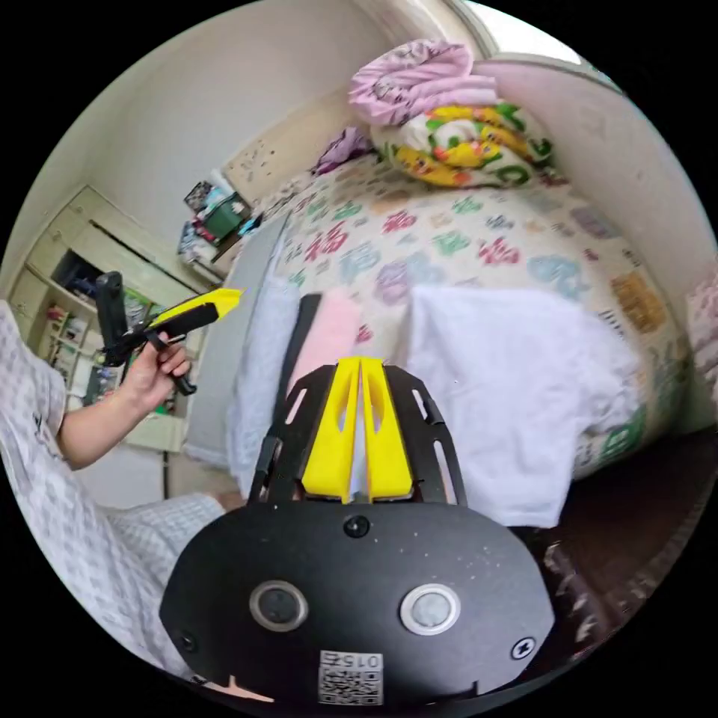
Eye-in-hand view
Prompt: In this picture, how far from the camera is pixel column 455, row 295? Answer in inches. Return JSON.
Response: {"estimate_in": 11.2}

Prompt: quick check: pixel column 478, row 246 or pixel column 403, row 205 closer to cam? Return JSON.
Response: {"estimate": "pixel column 478, row 246"}

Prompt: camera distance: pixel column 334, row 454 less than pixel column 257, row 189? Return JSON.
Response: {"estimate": true}

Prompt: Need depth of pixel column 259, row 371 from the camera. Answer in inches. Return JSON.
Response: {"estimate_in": 11.4}

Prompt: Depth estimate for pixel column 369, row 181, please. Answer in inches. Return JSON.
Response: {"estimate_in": 30.7}

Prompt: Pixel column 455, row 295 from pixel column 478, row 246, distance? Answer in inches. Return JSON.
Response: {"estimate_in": 10.7}

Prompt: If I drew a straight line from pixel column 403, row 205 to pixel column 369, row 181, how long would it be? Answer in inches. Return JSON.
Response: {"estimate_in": 15.3}

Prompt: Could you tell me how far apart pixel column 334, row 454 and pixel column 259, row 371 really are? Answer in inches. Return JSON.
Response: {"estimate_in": 10.4}

